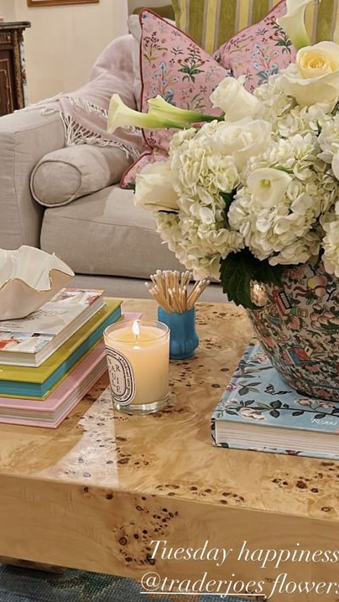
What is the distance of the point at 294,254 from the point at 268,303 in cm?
9

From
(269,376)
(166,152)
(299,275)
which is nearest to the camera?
(299,275)

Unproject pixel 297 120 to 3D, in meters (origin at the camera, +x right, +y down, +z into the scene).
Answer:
(0.12, -0.17, 0.83)

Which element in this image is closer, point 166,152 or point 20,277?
point 20,277

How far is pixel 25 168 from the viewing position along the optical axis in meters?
2.18

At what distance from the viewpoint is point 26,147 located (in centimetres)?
217

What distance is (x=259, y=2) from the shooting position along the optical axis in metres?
2.43

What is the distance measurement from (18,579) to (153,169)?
0.83 metres

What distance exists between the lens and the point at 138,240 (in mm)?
2098

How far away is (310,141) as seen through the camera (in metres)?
0.81

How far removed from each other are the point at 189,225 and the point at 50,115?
5.20 feet

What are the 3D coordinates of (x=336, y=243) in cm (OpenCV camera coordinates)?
(15, -5, 78)

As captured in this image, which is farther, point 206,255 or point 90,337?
point 90,337

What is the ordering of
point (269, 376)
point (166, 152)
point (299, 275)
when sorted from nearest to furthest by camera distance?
point (299, 275)
point (269, 376)
point (166, 152)

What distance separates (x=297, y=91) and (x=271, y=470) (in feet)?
1.21

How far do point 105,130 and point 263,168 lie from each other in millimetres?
1733

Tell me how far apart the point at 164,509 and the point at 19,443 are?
199mm

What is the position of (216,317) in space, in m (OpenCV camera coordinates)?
(0.07, 0.02, 1.33)

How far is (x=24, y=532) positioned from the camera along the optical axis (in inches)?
35.1

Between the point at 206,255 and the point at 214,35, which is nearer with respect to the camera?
the point at 206,255

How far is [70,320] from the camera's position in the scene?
1118 millimetres

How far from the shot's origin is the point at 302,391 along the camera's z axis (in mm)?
946

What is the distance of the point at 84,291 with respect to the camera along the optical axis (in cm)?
126
